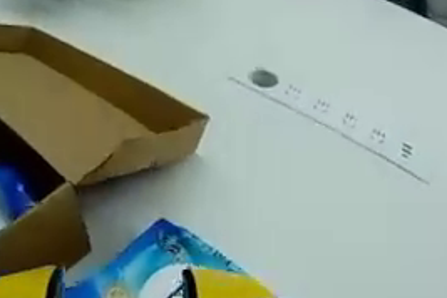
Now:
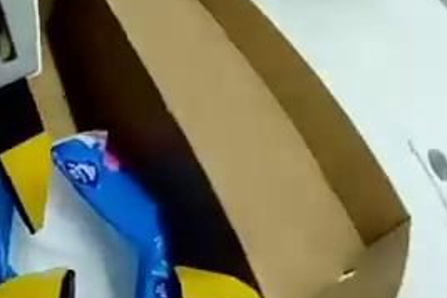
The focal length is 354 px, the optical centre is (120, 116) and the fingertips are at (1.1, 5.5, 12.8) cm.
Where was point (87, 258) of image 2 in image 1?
out of view
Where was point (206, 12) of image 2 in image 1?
[36, 61]
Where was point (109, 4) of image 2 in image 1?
out of view
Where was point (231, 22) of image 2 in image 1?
[54, 60]
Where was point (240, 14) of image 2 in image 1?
[57, 52]
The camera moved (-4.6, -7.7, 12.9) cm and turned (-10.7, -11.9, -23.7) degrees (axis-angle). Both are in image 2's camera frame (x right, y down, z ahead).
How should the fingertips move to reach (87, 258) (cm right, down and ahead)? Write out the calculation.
Same point in image 1: out of view, so can't triangulate
Depth: about 15.9 cm
Right of the camera: about -1.5 cm
Down from the camera: about 6.8 cm
Offset = (right, down, depth) - fingertips = (-1.5, 6.8, 15.9) - (1.1, 5.5, 12.8) = (-2.6, 1.3, 3.1) cm
Between the fingers? no
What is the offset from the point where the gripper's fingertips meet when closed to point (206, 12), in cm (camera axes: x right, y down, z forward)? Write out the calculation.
Same point in image 1: (36, 61)
Lens distortion: too large to triangulate
Depth: about 32.6 cm
Right of the camera: about 8.4 cm
Down from the camera: about -10.1 cm
Offset = (right, down, depth) - fingertips = (8.4, -10.1, 32.6) - (1.1, 5.5, 12.8) = (7.3, -15.6, 19.8) cm
Between the fingers? no
